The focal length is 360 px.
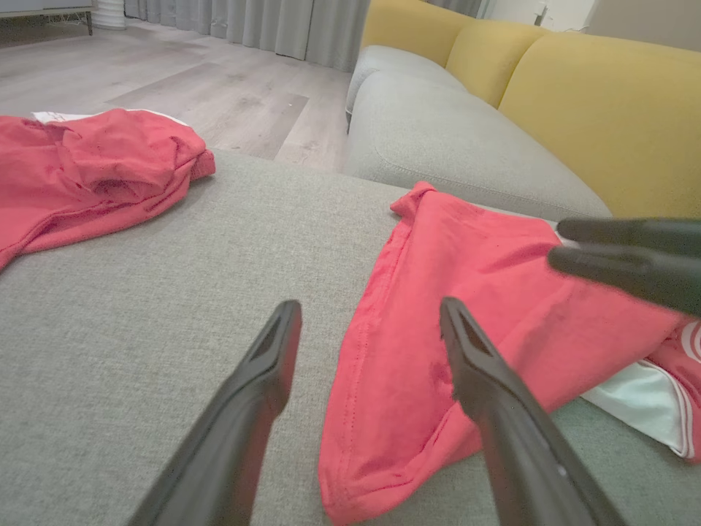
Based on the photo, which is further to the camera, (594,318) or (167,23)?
(167,23)

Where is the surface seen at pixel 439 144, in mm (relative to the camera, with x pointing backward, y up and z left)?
(-725, 241, -180)

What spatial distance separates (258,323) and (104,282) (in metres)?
0.101

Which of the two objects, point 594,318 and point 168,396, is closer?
point 168,396

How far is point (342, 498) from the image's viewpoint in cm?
14.6

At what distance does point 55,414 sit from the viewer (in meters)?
0.164

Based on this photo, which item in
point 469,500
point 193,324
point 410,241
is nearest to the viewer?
point 469,500

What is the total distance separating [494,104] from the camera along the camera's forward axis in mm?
1611

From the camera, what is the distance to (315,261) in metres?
0.281

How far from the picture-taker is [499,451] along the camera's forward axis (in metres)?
0.062

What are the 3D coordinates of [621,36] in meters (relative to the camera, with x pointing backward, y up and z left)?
(-1.317, 0.881, -1.048)

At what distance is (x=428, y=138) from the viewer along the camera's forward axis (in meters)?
0.739

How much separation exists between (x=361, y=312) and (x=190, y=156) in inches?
8.13

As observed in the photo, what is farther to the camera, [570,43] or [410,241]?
[570,43]

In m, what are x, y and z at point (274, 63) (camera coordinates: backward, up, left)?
(-2.976, 1.627, 0.613)

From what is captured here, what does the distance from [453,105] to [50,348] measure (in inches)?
45.03

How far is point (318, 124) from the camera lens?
74.38 inches

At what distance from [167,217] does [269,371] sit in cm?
25.6

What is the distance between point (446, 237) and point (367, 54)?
84.79 inches

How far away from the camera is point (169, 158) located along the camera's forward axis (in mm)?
299

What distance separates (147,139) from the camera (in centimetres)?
31.7

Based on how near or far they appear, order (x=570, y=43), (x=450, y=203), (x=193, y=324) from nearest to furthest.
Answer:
(x=193, y=324) < (x=450, y=203) < (x=570, y=43)

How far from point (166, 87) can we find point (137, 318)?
2016mm
